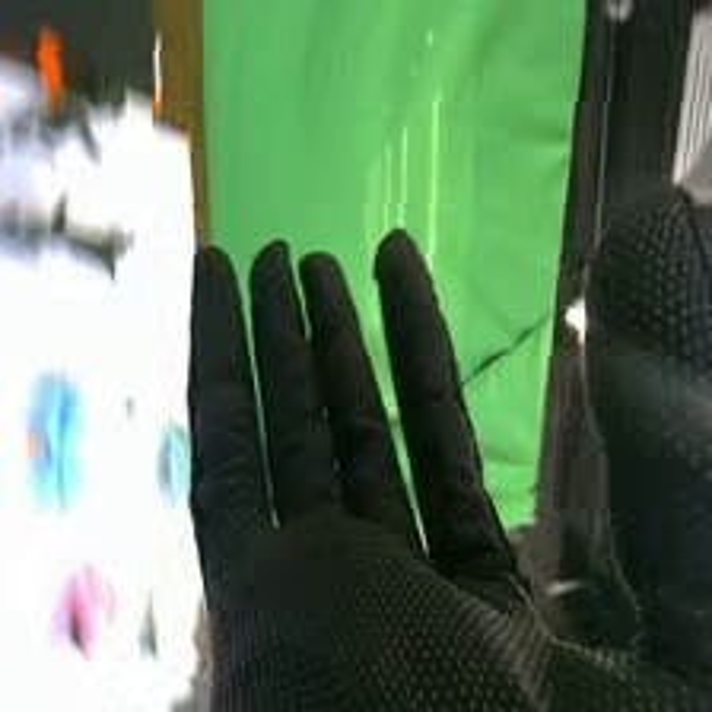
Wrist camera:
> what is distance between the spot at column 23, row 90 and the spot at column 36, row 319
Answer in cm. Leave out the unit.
7
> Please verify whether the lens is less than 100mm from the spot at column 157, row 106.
Nope.
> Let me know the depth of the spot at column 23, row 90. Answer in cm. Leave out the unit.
19
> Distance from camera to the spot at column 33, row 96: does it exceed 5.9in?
Yep.
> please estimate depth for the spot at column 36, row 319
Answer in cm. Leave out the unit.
20
